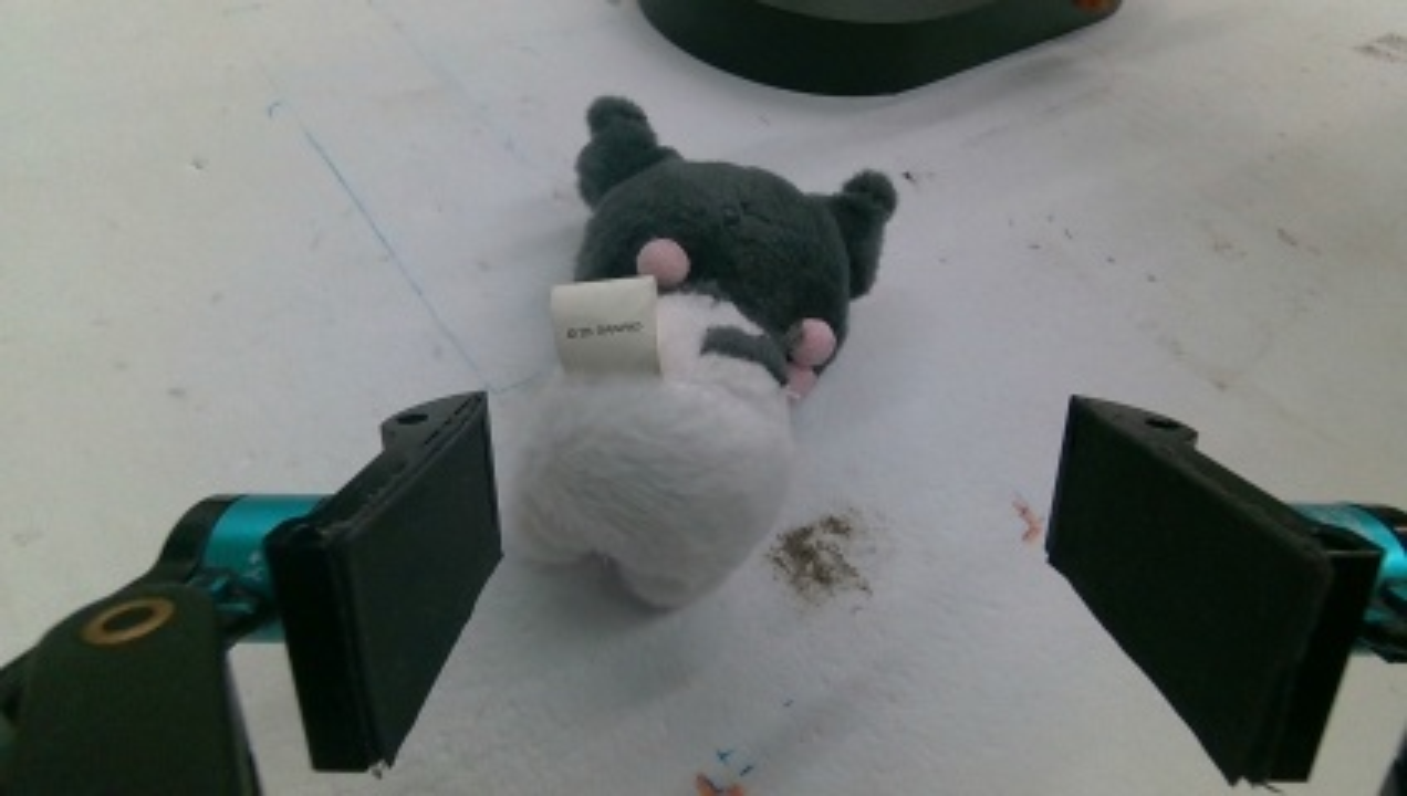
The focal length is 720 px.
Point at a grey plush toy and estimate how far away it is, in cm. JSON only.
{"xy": [711, 223], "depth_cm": 14.9}
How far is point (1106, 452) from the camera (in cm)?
8.9
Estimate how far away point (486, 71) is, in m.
0.268
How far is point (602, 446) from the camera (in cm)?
11.8
